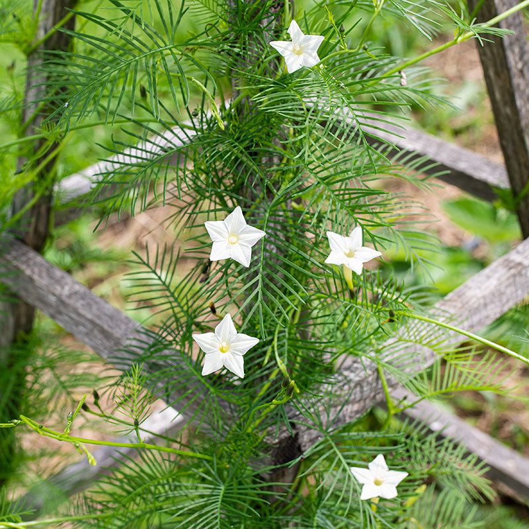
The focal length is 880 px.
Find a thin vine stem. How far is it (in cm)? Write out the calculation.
Position in the image: (106, 443)
Opposite edges: (21, 419), (211, 459)
Apparent size = √((211 − 21)² + (459 − 419)²) = 194 px
Physical size ≈ 6.3 cm
Distance = focal length × physical size / apparent size = 880 × 6.3 / 194 = 28.6 cm
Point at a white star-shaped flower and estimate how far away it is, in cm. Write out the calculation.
Position in the image: (225, 348)
Opposite edges: (203, 361), (247, 334)
Apparent size = √((247 − 203)² + (361 − 334)²) = 52 px
Physical size ≈ 1.7 cm
Distance = focal length × physical size / apparent size = 880 × 1.7 / 52 = 28.8 cm
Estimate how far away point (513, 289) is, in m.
0.426
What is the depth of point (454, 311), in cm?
40.5
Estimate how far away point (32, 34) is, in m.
0.417
